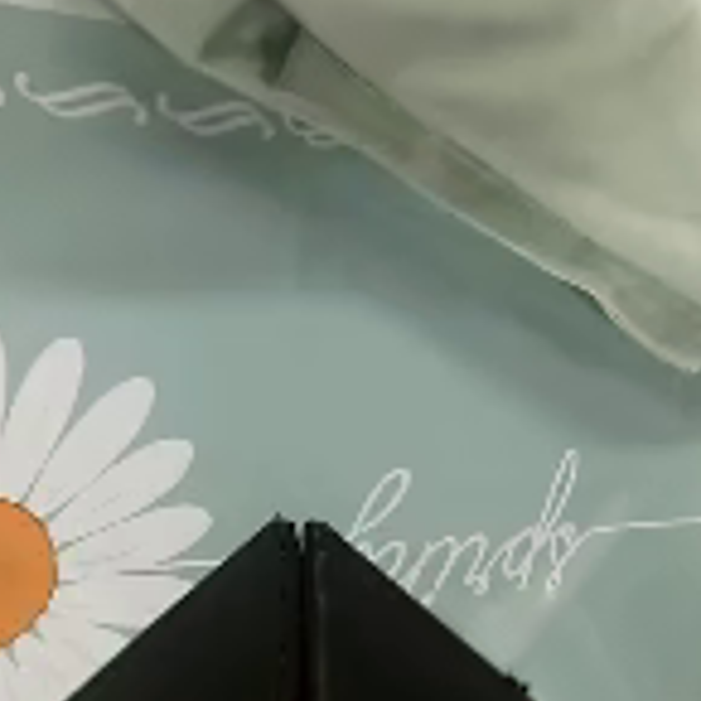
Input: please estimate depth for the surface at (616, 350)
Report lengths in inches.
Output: That's 14.6 inches.
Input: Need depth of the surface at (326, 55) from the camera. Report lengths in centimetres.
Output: It's 30.5 centimetres away.
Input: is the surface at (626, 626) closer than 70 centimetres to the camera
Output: Yes
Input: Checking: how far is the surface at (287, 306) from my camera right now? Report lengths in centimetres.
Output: It's roughly 30.4 centimetres from the lens.
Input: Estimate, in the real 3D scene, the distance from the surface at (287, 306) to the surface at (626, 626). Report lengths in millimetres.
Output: 167 millimetres or so.
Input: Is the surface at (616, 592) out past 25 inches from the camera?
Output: No
